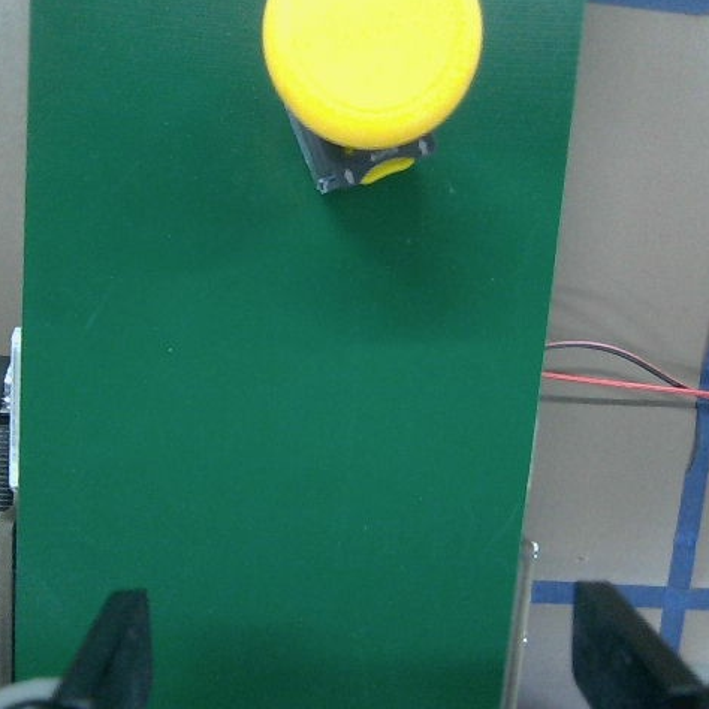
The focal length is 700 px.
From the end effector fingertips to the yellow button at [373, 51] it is 117 mm.
